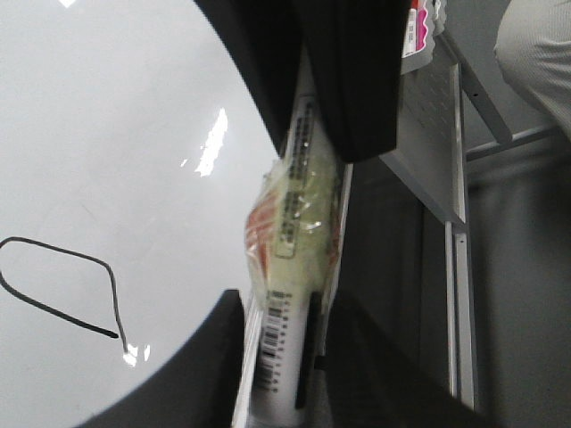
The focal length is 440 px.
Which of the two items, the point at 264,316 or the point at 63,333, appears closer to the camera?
the point at 264,316

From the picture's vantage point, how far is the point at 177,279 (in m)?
0.312

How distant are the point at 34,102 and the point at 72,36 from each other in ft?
0.265

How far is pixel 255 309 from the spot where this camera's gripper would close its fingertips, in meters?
0.191

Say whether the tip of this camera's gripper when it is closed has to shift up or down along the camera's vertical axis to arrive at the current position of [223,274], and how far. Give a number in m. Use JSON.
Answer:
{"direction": "down", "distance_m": 0.024}

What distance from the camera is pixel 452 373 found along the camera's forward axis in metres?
0.625

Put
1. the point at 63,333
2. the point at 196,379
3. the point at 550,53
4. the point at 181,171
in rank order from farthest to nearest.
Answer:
the point at 550,53
the point at 181,171
the point at 63,333
the point at 196,379

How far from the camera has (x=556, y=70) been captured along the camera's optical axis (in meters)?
0.764

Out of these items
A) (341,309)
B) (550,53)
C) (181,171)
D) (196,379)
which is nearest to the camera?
(196,379)

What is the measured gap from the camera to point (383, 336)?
0.090 m

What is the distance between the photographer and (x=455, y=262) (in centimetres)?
75.4

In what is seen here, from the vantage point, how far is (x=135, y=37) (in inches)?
16.17

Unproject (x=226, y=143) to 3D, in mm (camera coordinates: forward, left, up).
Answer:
(383, 52, 46)

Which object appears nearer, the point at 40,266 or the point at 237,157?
the point at 40,266

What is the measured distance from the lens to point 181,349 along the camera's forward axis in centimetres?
8.2

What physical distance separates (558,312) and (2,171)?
3.849 feet

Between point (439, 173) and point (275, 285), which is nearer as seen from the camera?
point (275, 285)

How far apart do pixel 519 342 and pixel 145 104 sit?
107.3 cm

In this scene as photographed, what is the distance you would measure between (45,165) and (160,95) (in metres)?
0.112

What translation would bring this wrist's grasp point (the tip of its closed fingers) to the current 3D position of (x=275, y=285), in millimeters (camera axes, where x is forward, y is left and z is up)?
(-7, 2, 11)

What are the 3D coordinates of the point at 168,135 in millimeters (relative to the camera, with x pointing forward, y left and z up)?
(369, 99, 50)

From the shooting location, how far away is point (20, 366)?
259mm

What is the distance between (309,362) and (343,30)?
0.079 meters

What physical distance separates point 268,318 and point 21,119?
0.312 m

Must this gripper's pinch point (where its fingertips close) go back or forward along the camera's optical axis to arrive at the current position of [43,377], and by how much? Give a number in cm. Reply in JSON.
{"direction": "forward", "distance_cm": 14.3}

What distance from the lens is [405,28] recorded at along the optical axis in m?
0.121

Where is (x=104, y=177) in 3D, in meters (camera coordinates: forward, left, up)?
(0.333, 0.136, 0.014)
